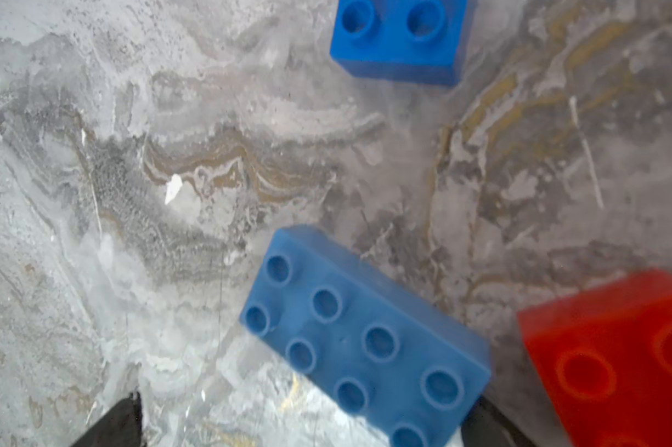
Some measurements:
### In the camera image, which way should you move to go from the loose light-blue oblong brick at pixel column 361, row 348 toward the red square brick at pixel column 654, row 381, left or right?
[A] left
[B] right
[B] right

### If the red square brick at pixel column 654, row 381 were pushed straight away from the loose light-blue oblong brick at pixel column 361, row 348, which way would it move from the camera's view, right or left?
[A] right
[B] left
[A] right

